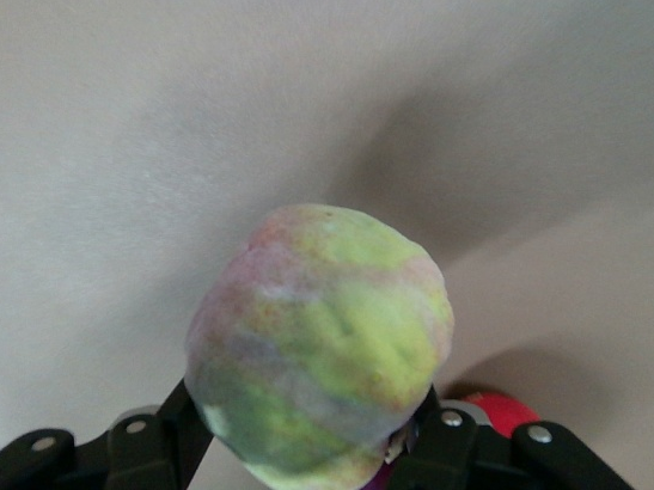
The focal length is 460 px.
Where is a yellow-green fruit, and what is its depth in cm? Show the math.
Location: (319, 340)
Opposite edges: (242, 460), (390, 227)
Span in the image = sqrt((390 - 242)^2 + (460 - 227)^2) = 276 px
Actual span: about 7.3 cm
Distance from the camera = focal length * actual span / span in the image = 460 * 7.3 / 276 = 12.2 cm
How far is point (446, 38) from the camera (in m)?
0.17
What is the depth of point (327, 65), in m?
0.18
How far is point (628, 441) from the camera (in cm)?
23.4
